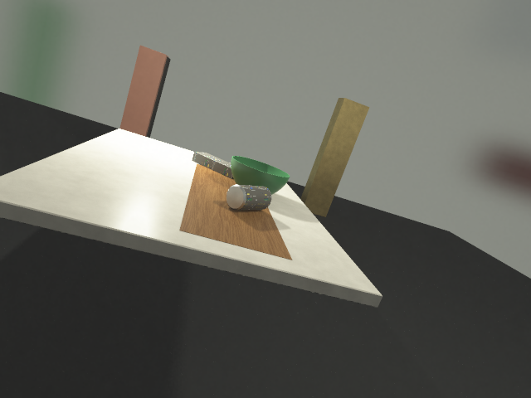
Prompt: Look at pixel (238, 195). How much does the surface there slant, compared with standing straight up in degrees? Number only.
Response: 1

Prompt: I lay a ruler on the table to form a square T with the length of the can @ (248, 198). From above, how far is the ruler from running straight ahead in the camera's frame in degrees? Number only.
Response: 52

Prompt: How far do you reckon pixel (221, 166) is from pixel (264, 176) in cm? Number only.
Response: 25.0

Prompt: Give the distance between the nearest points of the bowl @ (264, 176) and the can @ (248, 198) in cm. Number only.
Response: 9.3

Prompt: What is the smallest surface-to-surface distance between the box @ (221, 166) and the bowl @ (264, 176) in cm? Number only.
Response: 1.8

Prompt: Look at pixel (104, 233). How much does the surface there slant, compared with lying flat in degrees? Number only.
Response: 90

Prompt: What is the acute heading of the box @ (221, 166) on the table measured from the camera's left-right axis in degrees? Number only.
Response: 28

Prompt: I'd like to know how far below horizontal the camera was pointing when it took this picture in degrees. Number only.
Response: 13

